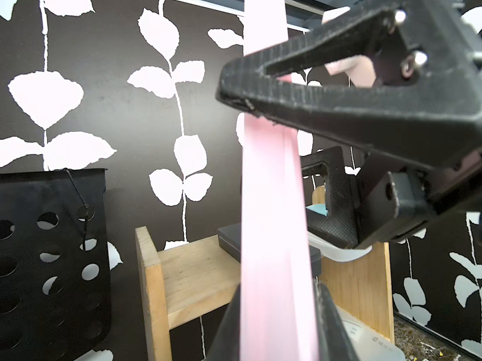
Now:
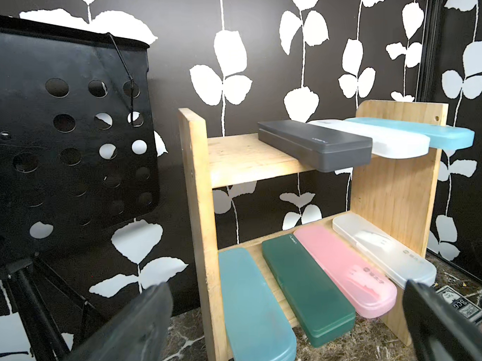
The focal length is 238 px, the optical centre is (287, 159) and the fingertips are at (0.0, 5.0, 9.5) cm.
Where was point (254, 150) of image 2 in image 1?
[213, 266]
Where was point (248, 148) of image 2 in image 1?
[207, 262]
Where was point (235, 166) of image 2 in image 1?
[193, 297]
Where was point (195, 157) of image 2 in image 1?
[150, 302]
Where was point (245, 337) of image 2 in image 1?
out of view
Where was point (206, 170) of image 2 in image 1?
[163, 312]
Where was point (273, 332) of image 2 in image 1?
out of view
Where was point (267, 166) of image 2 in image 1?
[225, 292]
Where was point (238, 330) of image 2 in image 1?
out of view
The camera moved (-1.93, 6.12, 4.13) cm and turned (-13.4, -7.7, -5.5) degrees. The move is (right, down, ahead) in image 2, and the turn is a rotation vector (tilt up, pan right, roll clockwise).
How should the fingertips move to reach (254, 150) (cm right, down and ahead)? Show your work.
Same point in image 1: (213, 266)
Lens distortion: small, but non-square pixels can throw off triangulation
Depth by eye ~ 32.8 cm
Right of the camera ~ -4.7 cm
Down from the camera ~ -1.1 cm
From the fingertips = (right, down, depth) - fingertips = (-4.7, -1.1, 32.8) - (0.0, 5.0, 9.5) = (-4.7, -6.1, 23.3) cm
Between the fingers? no
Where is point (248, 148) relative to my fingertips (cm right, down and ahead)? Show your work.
Same point in image 1: (207, 262)
Lens distortion: small, but non-square pixels can throw off triangulation
Depth by eye ~ 34.1 cm
Right of the camera = (x - centre x) * depth / focal length = (248 - 287) * 34.1 / 238 = -5.6 cm
Down from the camera = (y - centre y) * depth / focal length = (148 - 159) * 34.1 / 238 = -1.6 cm
From the fingertips = (right, down, depth) - fingertips = (-5.6, -1.6, 34.1) - (0.0, 5.0, 9.5) = (-5.6, -6.6, 24.6) cm
Between the fingers? no
